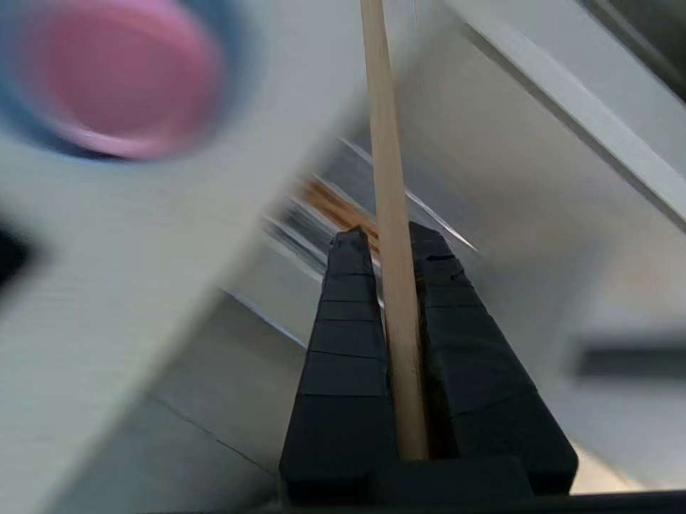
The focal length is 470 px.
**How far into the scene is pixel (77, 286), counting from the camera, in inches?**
12.4 inches

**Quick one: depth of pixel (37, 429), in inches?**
11.4 inches

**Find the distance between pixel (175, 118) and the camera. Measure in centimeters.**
33.0 centimeters

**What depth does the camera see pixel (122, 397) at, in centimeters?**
31.0 centimeters

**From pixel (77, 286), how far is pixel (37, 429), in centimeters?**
9.2 centimeters

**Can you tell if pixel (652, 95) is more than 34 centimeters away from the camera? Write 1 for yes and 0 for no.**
1

